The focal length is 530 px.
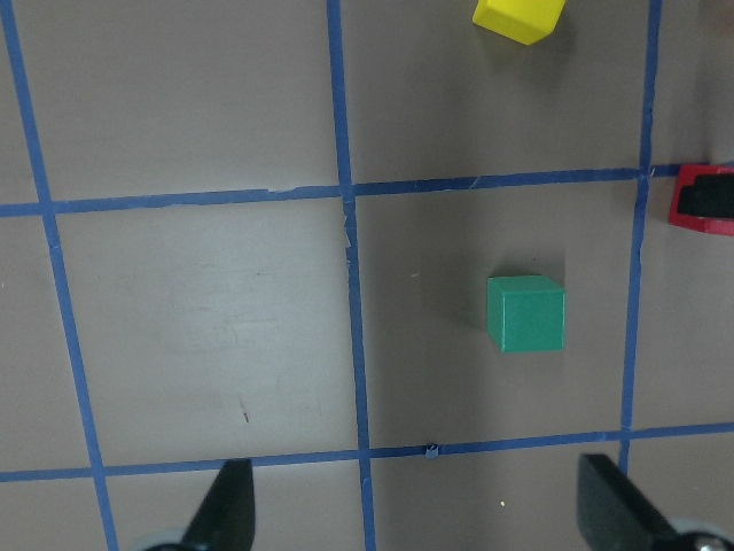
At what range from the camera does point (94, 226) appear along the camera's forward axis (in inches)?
16.90

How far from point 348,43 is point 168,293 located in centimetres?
24.7

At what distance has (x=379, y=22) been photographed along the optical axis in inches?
15.77

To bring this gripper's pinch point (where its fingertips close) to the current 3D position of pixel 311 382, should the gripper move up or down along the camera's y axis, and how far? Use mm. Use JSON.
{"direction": "down", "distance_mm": 35}

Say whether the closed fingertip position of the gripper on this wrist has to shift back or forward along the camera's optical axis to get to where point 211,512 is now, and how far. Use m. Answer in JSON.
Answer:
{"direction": "back", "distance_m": 0.043}

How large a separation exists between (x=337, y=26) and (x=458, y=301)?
238 mm

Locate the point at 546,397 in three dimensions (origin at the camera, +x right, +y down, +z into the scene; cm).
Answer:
(15.9, 10.8, 48.0)

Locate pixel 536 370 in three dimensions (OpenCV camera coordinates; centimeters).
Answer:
(14.8, 8.2, 47.3)

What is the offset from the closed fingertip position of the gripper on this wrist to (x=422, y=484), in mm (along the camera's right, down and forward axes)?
(37, 136, 337)

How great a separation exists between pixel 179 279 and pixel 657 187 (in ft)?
1.32

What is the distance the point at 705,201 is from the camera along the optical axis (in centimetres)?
36.6

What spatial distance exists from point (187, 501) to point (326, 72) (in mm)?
397

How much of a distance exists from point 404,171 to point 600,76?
16.9 centimetres

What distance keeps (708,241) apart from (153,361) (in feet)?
1.59

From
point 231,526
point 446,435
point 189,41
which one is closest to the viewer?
point 231,526

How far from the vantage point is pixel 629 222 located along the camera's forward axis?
1.457 ft

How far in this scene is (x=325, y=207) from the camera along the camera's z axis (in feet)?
1.42

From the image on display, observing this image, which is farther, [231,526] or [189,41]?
[189,41]

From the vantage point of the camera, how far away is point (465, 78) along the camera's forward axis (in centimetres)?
41.2

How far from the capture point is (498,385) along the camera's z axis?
0.47 metres

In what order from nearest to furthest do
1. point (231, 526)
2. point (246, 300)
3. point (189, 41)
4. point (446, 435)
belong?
point (231, 526), point (189, 41), point (246, 300), point (446, 435)

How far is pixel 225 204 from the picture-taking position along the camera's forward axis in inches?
16.89

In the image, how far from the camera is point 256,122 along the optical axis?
414 millimetres

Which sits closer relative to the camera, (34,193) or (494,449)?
(34,193)

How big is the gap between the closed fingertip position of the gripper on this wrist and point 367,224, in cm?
29.5

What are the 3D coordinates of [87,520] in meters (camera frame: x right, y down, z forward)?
(-0.263, 0.226, 0.494)

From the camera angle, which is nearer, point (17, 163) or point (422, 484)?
point (17, 163)
